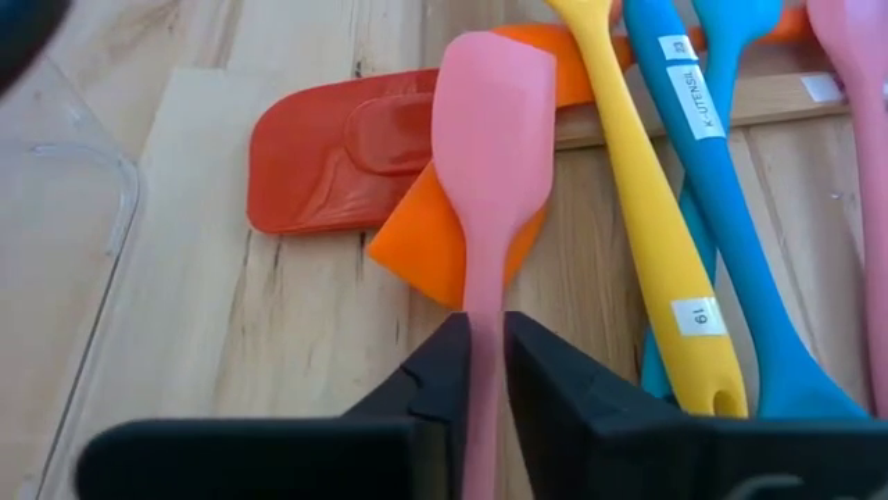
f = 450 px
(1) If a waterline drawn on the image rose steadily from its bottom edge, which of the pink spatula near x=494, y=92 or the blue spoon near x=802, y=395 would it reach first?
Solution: The blue spoon
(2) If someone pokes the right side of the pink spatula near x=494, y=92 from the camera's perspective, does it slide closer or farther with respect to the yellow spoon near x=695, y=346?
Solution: Farther
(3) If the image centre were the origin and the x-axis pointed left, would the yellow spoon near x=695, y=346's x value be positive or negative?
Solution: Negative
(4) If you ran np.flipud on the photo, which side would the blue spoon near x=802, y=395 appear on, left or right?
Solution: Right
